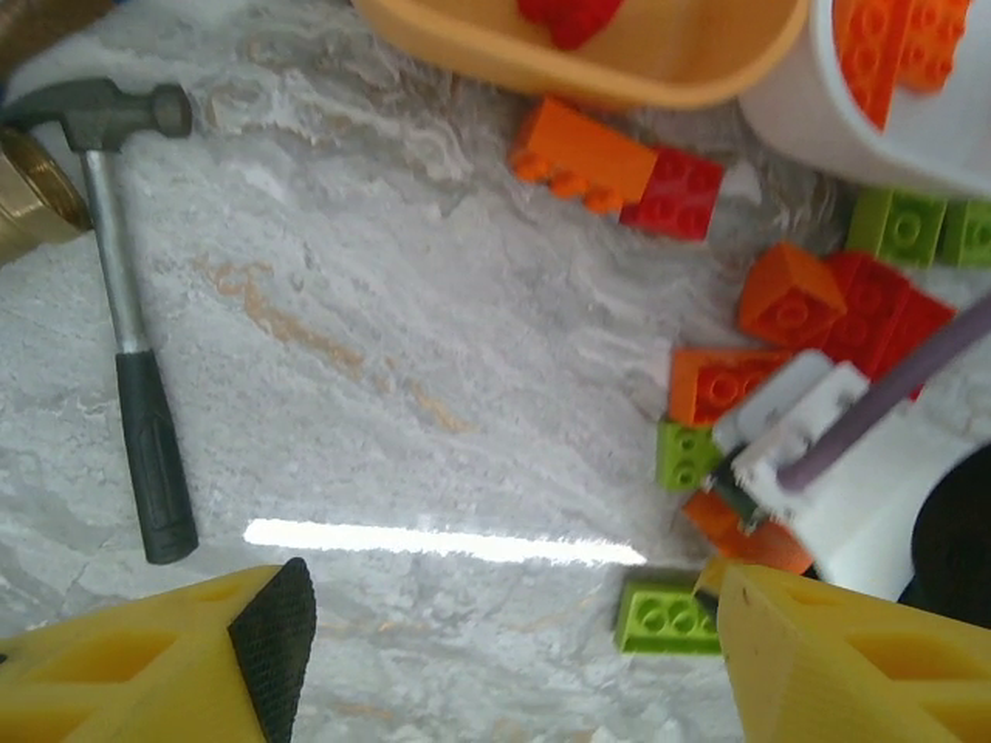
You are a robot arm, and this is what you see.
Were the unsorted legos seen at 805,310 exchanged with an item placed at the very middle of the picture, in which direction, left or right, would the unsorted legos seen at 805,310 be carried?
left
For the longest reach from an image edge to the unsorted legos seen at 805,310, should the arm enter from the left or right edge?
left
If the image gets a direction arrow showing which way the gripper must move to reach the hammer seen at 132,356, does it point right or left?
left
